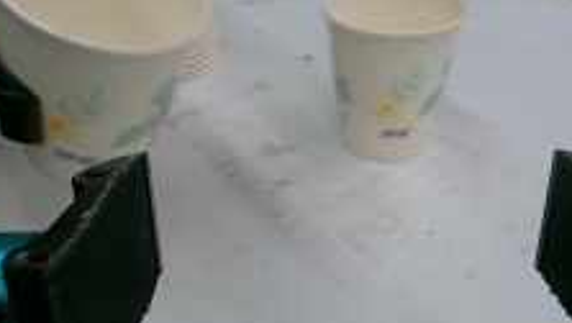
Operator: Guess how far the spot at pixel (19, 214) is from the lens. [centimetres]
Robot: 29.5 centimetres
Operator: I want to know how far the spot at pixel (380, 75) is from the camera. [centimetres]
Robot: 27.9 centimetres
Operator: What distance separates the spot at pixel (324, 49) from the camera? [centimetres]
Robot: 42.9 centimetres
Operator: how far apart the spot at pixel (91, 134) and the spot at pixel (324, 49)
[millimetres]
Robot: 264 millimetres
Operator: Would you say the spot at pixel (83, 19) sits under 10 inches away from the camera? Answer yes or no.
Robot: yes
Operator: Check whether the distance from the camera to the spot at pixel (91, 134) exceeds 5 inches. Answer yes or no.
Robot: yes
